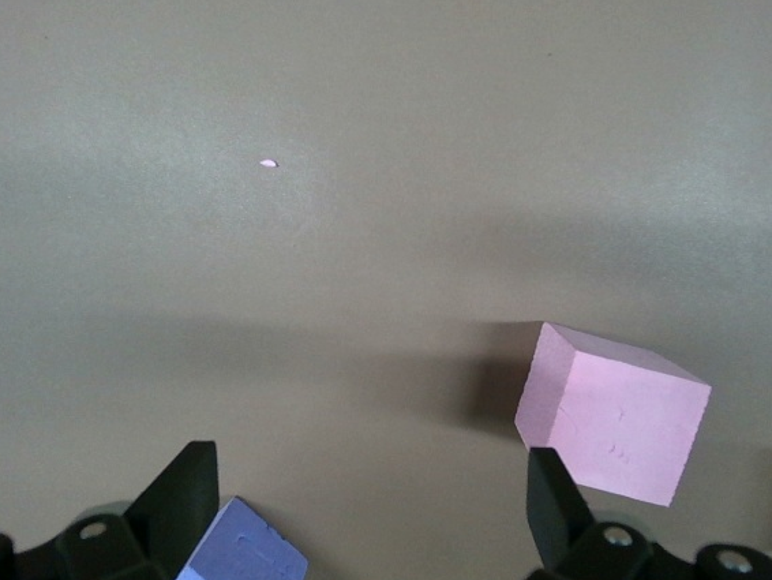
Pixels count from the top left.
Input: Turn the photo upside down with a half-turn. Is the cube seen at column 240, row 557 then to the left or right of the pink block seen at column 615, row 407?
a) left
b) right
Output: b) right
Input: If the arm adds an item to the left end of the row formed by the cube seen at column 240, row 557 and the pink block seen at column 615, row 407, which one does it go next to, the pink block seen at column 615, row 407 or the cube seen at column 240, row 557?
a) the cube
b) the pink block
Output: a) the cube
